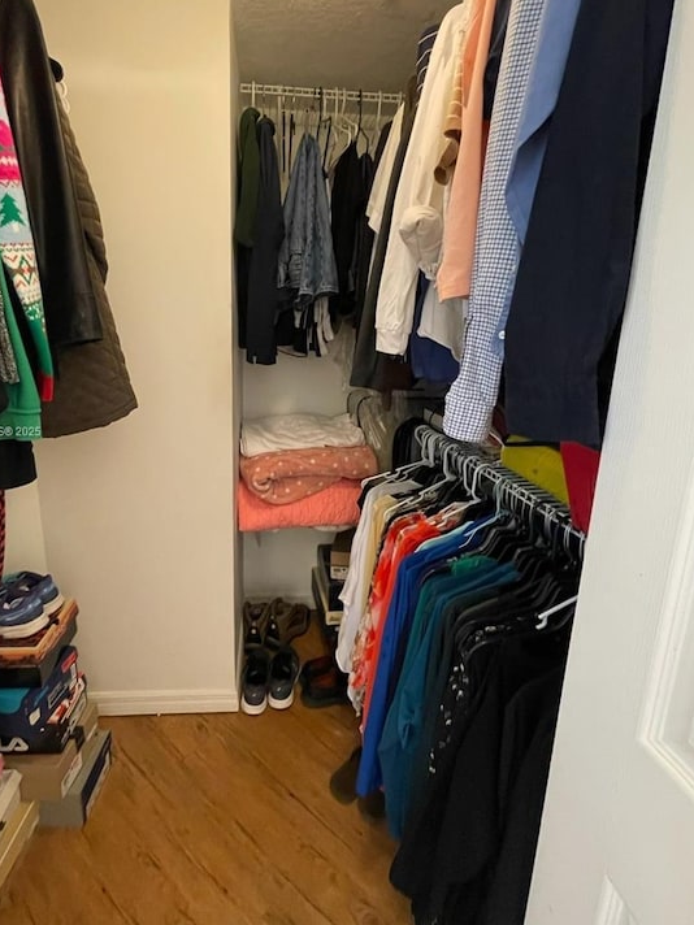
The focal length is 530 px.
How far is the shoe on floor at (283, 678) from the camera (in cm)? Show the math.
Opposite edges: (286, 647), (279, 710)
True size: about 22.8 cm
Apparent size = sqrt((286 - 279)^2 + (710 - 647)^2) = 63 px
Distance = focal length * true size / apparent size = 530 * 22.8 / 63 = 191.8 cm
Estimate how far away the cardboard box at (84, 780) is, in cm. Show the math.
Opposite edges: (111, 733), (40, 825)
True size: about 31.0 cm
Apparent size = sqrt((111 - 40)^2 + (825 - 733)^2) = 116 px
Distance = focal length * true size / apparent size = 530 * 31.0 / 116 = 141.6 cm
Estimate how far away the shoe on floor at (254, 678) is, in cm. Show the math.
Opposite edges: (255, 649), (253, 716)
True size: about 23.8 cm
Apparent size = sqrt((255 - 253)^2 + (716 - 649)^2) = 67 px
Distance = focal length * true size / apparent size = 530 * 23.8 / 67 = 188.3 cm
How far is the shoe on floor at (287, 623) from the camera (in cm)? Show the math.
Opposite edges: (281, 598), (281, 648)
True size: about 21.0 cm
Apparent size = 648 - 598 = 50 px
Distance = focal length * true size / apparent size = 530 * 21.0 / 50 = 222.6 cm
